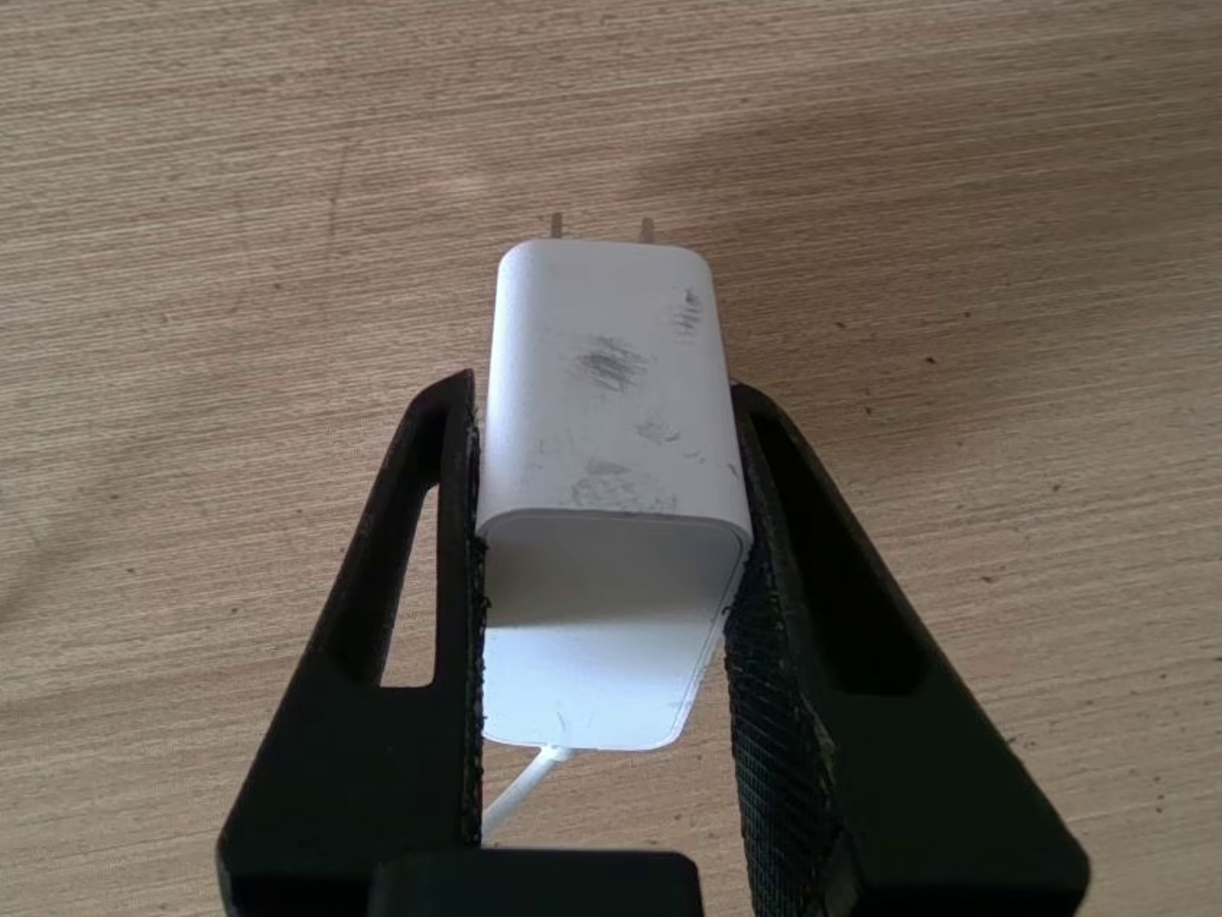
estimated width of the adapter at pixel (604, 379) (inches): 1.2
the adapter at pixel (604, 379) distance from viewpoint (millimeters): 113
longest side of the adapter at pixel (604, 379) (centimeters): 7.2
